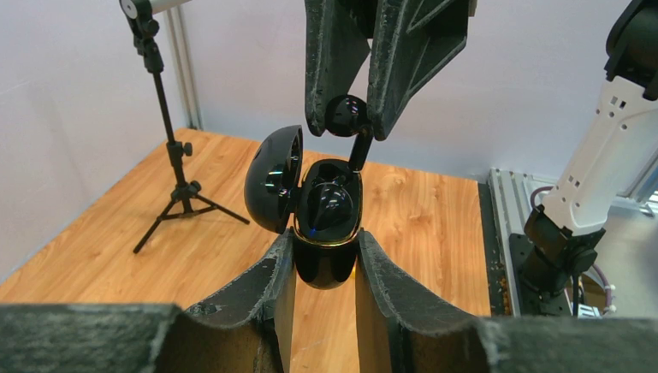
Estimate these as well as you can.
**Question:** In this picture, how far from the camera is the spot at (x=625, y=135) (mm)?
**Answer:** 390 mm.

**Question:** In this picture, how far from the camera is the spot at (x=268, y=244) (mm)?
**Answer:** 623 mm.

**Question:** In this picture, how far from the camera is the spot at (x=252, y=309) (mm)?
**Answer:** 73 mm.

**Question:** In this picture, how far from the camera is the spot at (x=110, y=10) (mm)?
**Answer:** 643 mm.

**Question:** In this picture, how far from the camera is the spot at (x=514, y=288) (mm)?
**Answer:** 569 mm.

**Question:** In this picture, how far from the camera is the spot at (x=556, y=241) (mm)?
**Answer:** 492 mm.

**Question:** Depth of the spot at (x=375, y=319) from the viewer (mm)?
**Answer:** 80 mm.

